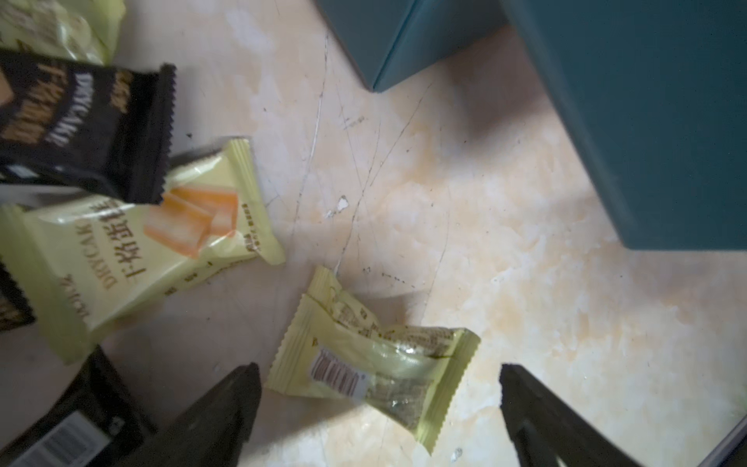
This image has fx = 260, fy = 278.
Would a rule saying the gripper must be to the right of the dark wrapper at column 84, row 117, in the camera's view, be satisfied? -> yes
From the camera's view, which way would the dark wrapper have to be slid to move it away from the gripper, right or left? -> left
